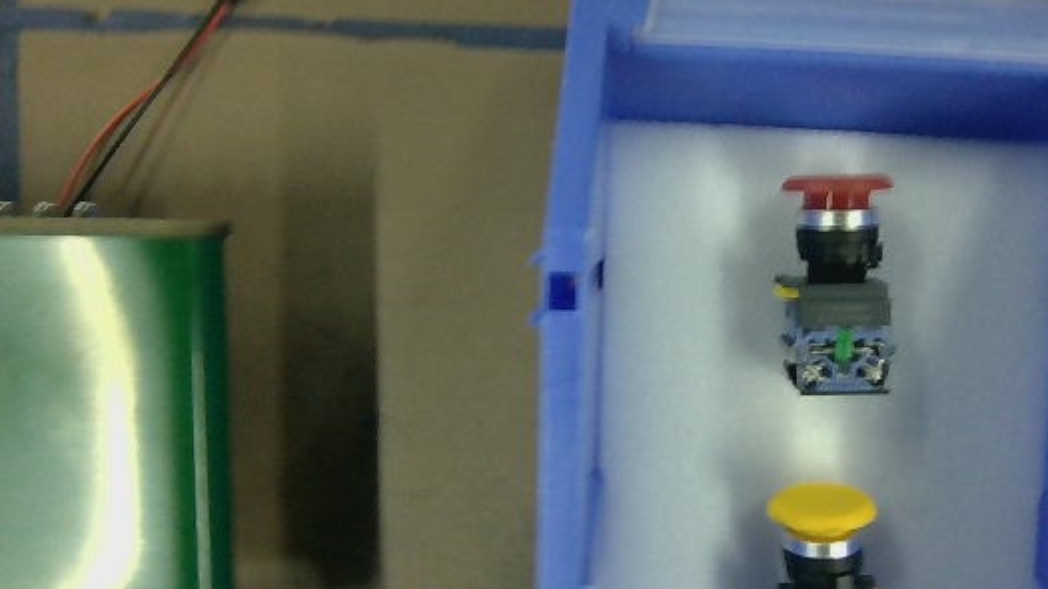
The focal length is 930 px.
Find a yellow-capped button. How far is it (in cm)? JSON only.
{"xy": [813, 510], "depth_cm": 34.9}
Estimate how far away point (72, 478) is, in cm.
31.8
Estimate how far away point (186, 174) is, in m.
0.381
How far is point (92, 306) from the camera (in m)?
0.314
